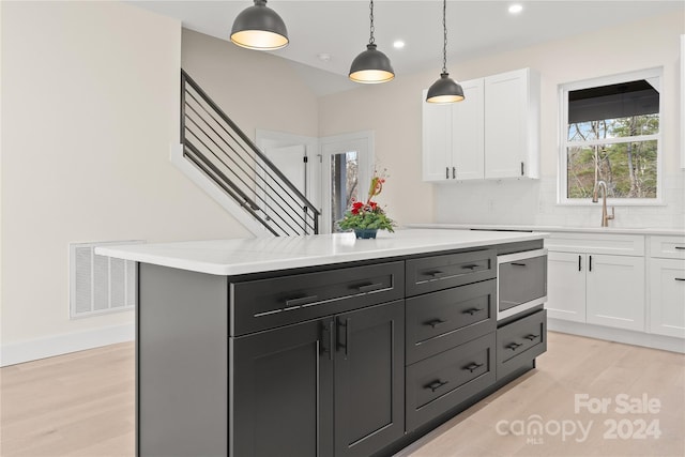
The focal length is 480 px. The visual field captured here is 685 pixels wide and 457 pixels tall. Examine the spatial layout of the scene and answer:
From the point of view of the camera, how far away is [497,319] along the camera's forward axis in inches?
109

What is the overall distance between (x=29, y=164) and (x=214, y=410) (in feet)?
9.48

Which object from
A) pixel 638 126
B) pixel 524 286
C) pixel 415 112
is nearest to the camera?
pixel 524 286

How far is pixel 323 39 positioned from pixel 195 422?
4136 millimetres

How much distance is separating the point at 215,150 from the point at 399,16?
102 inches

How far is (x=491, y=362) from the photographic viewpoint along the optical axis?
8.91 feet

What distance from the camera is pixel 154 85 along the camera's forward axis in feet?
13.7

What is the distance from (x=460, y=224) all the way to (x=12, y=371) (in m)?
4.31

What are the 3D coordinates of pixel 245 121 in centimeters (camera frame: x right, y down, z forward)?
(-123, -136, 611)

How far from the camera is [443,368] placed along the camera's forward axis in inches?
92.2

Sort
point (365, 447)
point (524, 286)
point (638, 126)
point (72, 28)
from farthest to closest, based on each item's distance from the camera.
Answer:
point (638, 126), point (72, 28), point (524, 286), point (365, 447)

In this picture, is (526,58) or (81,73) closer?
(81,73)

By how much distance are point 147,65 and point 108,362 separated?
2.45 meters

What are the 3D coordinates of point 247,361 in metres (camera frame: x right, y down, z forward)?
(-0.30, 0.42, 1.50)

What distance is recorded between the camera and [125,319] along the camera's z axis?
13.2ft

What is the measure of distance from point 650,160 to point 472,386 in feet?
10.4

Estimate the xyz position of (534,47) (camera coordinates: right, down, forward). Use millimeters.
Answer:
(1981, -1865, 4949)

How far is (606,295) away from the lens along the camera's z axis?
402cm

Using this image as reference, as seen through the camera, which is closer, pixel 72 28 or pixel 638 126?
pixel 72 28

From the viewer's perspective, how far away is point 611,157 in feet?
15.3

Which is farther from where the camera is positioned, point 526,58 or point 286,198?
point 286,198

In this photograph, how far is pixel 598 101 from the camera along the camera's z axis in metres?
4.68

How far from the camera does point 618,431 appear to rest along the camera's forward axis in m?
2.39
